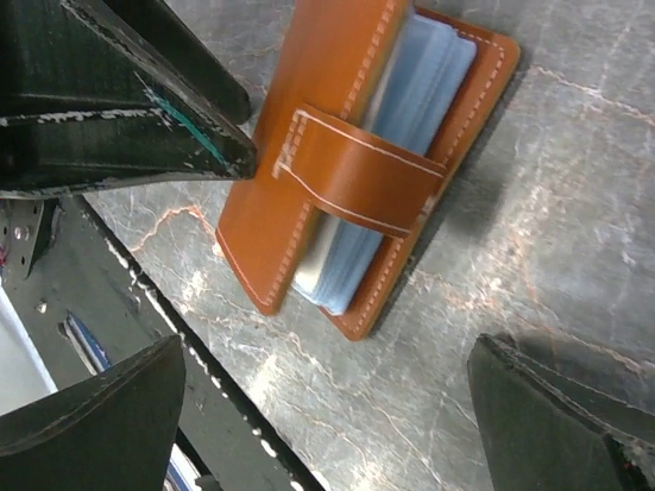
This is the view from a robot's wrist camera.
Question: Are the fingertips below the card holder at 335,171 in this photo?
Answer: Yep.

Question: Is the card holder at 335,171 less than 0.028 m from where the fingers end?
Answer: Nope.

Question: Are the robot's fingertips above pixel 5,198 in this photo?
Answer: Nope.

